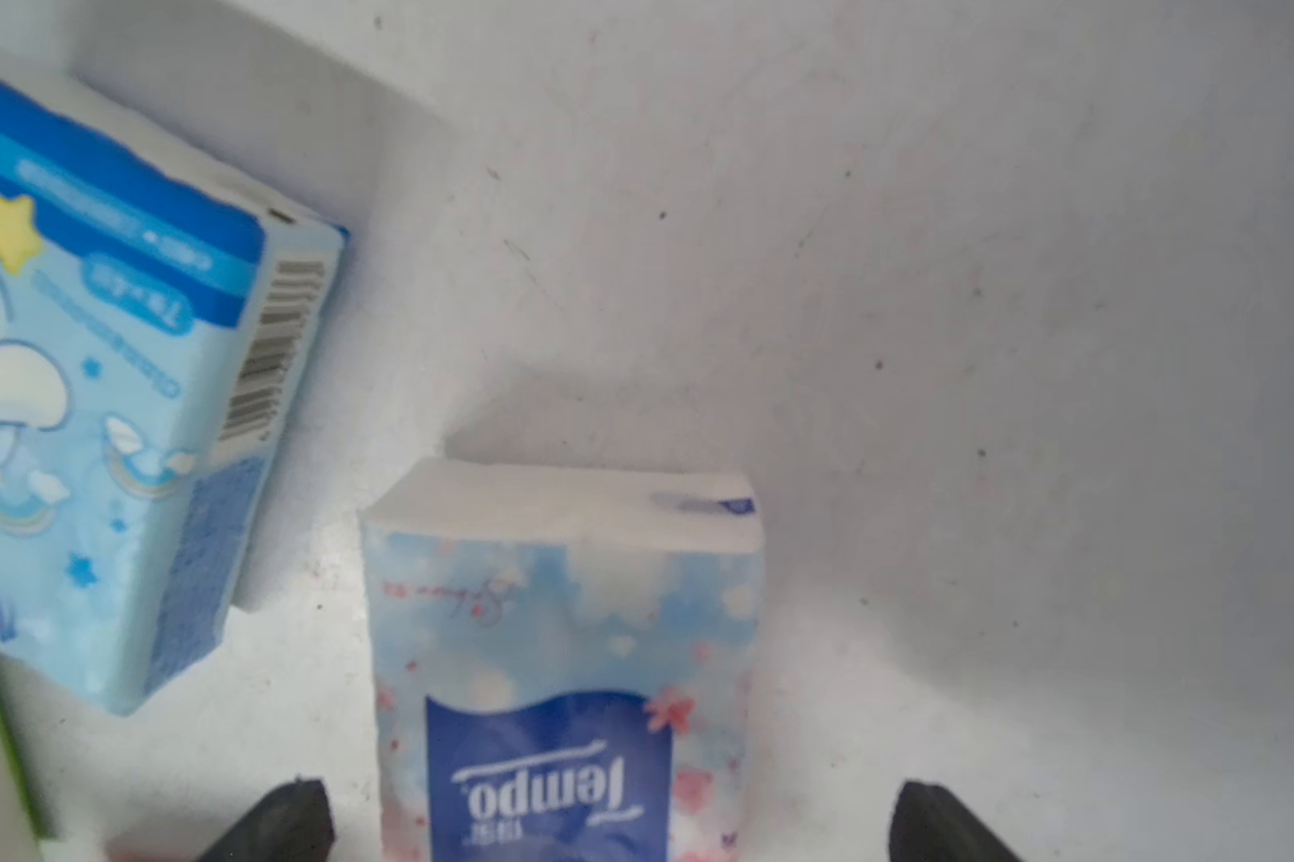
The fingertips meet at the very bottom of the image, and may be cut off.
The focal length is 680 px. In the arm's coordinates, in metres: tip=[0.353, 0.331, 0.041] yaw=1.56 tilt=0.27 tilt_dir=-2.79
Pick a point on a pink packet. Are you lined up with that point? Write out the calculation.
Pink packet: pixel (557, 731)
Spot straight below the gripper: (614, 823)
Gap right in the image ~ -0.007 m
Gap up in the image ~ 0.016 m
Image right, in the arm's axes = (cos(yaw), sin(yaw)) = (cos(1.56), sin(1.56)) = (0.011, 1.000)
Image up, in the arm's axes = (-sin(yaw), cos(yaw)) = (-1.000, 0.011)
Move = gap right * image right + gap up * image up = -0.007 * (0.011, 1.000) + 0.016 * (-1.000, 0.011) = (-0.016, -0.007) m
Target = tip + move = (0.353, 0.331) + (-0.016, -0.007) = (0.337, 0.324) m
Length of the move = sqrt((-0.016)**2 + (-0.007)**2) = 0.017 m
Lined up (within 0.02 m)? 0.017 < 0.02, so yes
